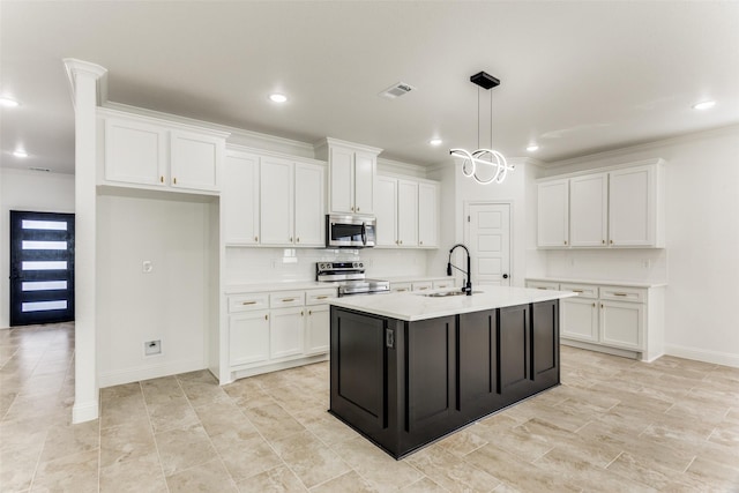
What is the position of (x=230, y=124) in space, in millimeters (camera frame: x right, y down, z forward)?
(-1559, -1371, 4238)

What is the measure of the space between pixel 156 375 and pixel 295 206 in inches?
91.3

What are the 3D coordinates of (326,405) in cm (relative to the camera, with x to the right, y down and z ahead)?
(-37, 136, 324)

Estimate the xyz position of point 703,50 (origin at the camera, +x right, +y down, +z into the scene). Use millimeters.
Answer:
(2342, -1375, 2650)

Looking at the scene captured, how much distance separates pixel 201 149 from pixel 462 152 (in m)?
2.44

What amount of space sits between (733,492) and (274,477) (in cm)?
258

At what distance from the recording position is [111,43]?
2.60 meters

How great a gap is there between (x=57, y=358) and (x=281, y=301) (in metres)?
3.05

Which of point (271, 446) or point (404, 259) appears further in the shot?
point (404, 259)

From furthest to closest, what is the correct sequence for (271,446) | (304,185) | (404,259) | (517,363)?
1. (404,259)
2. (304,185)
3. (517,363)
4. (271,446)

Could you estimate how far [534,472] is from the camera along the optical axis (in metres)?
2.26

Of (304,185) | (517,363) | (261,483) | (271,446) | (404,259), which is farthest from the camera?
(404,259)

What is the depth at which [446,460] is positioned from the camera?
94.3 inches

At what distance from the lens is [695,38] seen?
251 centimetres

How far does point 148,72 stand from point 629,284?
5.48 meters

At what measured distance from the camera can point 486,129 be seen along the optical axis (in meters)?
4.45

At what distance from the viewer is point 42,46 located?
2637 millimetres

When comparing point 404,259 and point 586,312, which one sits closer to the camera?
point 586,312

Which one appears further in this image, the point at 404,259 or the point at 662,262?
the point at 404,259

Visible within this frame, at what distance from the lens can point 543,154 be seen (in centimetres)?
552

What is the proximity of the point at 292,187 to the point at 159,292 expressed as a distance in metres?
1.82

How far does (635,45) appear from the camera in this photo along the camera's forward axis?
2.61 metres

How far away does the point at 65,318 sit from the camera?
6984mm
